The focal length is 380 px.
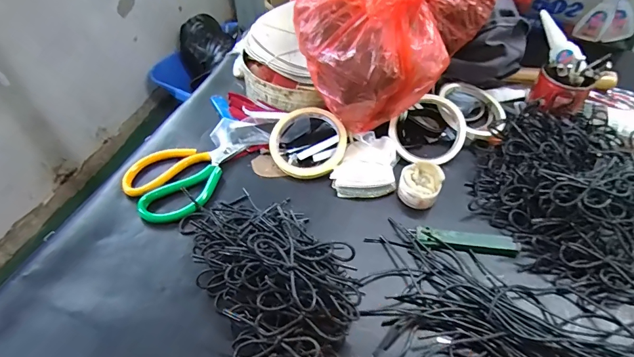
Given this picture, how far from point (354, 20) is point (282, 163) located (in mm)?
181

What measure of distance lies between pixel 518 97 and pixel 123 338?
0.568 metres

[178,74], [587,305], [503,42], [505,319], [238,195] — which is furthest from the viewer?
[178,74]

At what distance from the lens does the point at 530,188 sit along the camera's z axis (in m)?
0.400

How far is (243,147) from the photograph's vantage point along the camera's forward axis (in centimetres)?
48.1

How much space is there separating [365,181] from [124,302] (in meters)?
0.273

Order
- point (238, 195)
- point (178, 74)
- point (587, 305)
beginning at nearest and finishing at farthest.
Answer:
1. point (587, 305)
2. point (238, 195)
3. point (178, 74)

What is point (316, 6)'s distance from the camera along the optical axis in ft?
1.415

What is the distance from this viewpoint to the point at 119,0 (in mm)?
1366

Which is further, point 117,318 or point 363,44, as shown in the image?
point 363,44

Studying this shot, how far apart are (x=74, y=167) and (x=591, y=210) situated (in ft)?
5.013

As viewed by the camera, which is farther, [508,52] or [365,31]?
[508,52]

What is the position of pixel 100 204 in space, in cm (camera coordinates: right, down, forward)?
(-24.6, 2.9, 43.0)

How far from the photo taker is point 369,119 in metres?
0.465

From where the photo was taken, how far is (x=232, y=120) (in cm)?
50.1

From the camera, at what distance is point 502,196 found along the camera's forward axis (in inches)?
16.40

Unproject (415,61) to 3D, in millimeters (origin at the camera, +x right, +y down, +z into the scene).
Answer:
(105, -126, 407)

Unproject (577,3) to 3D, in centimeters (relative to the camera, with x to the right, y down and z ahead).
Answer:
(33.5, -22.4, 48.7)

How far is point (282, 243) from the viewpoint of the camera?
326 mm

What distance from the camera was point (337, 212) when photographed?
1.411 feet

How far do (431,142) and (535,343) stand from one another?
263 millimetres

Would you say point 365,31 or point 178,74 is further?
point 178,74

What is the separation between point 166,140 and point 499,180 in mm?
426
